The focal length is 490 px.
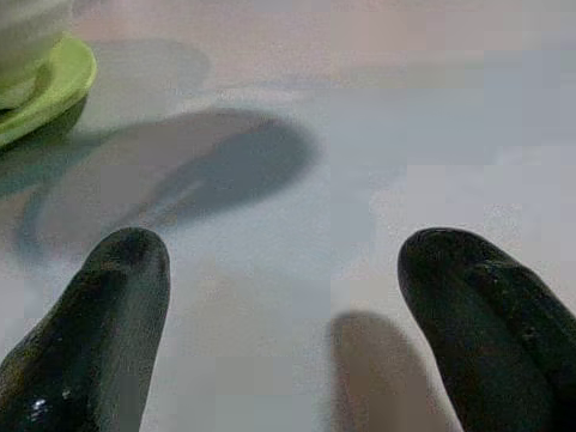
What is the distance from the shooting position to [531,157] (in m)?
0.17

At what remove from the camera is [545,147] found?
17.6 centimetres

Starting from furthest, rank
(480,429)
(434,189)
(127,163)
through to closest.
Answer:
(127,163)
(434,189)
(480,429)

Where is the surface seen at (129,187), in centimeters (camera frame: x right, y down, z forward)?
(-6.0, -1.1, 17.8)

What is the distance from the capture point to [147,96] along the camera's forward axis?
0.798 feet

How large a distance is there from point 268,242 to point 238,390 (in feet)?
0.17

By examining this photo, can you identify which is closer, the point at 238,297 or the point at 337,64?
the point at 238,297

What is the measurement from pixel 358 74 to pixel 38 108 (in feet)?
0.50

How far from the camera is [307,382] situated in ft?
0.35

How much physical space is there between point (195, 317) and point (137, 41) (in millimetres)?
257

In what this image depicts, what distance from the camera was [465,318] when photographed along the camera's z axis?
0.08m

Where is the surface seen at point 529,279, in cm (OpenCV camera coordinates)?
(3.7, 1.0, 7.7)

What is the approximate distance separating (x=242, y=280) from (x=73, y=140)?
12.6 cm

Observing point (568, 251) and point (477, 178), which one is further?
point (477, 178)

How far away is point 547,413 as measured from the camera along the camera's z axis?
0.06 meters

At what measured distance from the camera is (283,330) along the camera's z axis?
11.9cm

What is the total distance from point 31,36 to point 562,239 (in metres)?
0.21

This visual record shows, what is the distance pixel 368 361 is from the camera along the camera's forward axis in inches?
4.36

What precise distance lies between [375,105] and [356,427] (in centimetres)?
14.7

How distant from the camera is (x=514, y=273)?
0.256 ft

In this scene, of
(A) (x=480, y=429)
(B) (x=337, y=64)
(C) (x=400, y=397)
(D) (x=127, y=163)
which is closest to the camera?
(A) (x=480, y=429)

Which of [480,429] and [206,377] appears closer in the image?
[480,429]

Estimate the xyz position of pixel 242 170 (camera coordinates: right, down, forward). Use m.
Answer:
(-0.018, -0.017, 0.181)
